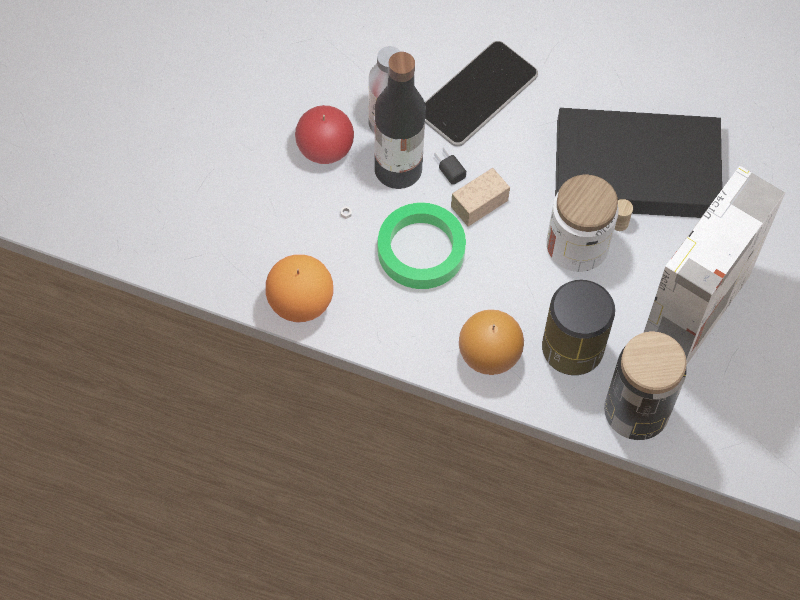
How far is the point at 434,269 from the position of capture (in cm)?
209.5

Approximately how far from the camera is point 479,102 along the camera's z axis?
222.1cm

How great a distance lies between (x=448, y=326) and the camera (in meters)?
2.088

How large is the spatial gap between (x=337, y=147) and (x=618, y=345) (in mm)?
416

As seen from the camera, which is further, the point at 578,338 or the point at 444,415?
the point at 444,415

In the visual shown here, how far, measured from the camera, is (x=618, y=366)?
1930 millimetres

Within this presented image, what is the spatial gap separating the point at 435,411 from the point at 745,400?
893 millimetres

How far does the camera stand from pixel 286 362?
290.8 cm

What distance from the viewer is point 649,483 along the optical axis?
2.823m

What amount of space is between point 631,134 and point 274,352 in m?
0.938

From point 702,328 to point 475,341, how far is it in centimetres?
25.8

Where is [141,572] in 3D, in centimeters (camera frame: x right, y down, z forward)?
(-40.4, 42.6, 274.2)

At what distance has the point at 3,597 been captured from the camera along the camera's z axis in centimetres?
272.0

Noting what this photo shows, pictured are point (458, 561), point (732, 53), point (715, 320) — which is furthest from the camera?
point (458, 561)

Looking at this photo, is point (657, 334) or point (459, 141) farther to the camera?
point (459, 141)

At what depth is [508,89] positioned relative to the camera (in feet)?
7.318

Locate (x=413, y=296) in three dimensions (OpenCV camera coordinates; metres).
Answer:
(0.016, -0.004, 2.105)
